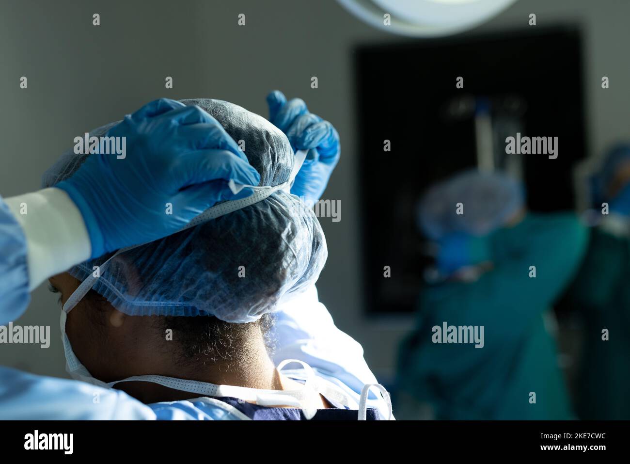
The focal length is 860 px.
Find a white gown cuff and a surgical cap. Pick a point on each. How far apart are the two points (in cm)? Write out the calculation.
White gown cuff: pixel (50, 232), depth ≈ 70.8 cm
Surgical cap: pixel (218, 245), depth ≈ 83.6 cm
Difference across the image ≈ 12.4 cm
Depth difference = 83.6 − 70.8 = 12.8 cm
Distance = √(difference across the image² + depth difference²) = √(12.4² + 12.8²) = 17.8 cm
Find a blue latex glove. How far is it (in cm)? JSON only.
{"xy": [157, 176], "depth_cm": 73.8}
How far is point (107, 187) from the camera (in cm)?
74.5
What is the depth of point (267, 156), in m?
0.863
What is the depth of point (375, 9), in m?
0.875
